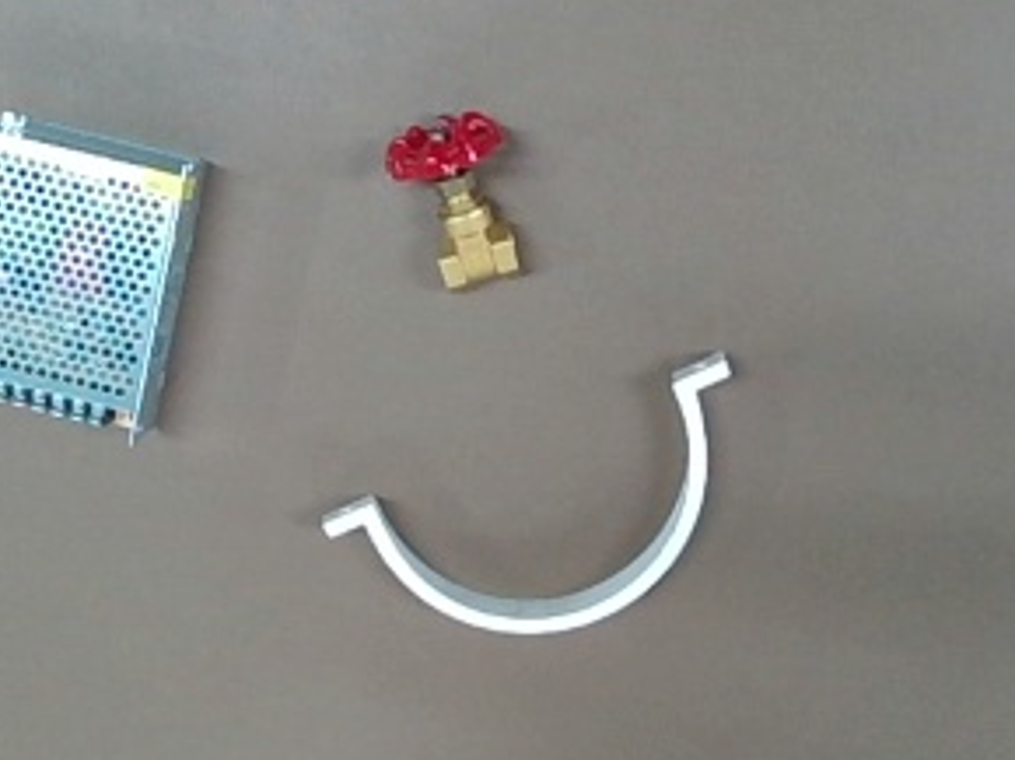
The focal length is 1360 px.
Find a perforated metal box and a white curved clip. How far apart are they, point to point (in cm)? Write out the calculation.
Perforated metal box: at (71, 222), depth ≈ 59.7 cm
White curved clip: at (600, 600), depth ≈ 62.8 cm
Gap in the image plane ≈ 29.1 cm
Depth gap = 62.8 - 59.7 = 3.1 cm
Distance = √(gap in the image plane² + depth gap²) = √(29.1² + 3.1²) = 29.3 cm
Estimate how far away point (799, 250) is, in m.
0.613
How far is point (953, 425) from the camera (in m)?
0.623
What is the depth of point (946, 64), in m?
0.596
